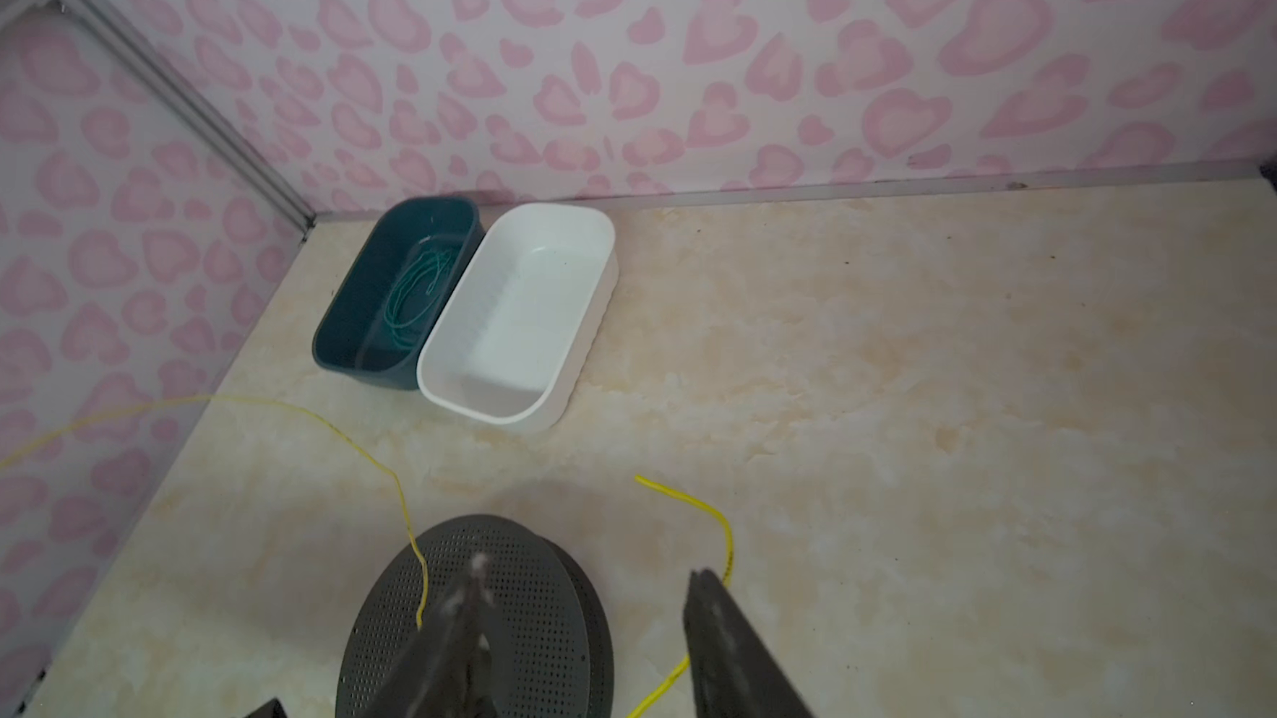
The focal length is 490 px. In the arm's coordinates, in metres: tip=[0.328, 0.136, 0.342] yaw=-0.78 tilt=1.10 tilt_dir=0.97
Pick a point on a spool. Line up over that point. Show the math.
Spool: pixel (536, 607)
Spot straight below the gripper: (723, 658)
Offset right in the image: about -0.120 m
Offset up in the image: about 0.029 m
Image right, in the arm's axes = (cos(yaw), sin(yaw)) = (cos(-0.78), sin(-0.78)) = (0.711, -0.703)
Image up, in the arm's axes = (-sin(yaw), cos(yaw)) = (0.703, 0.711)
Move = offset right * image right + offset up * image up = -0.120 * (0.711, -0.703) + 0.029 * (0.703, 0.711) = (-0.065, 0.105) m
Goal = tip + move = (0.328, 0.136) + (-0.065, 0.105) = (0.263, 0.241) m
Distance to move = sqrt((-0.065)^2 + 0.105^2) = 0.123 m
Already lined up (within 0.02 m)? 0.123 >= 0.02, so no
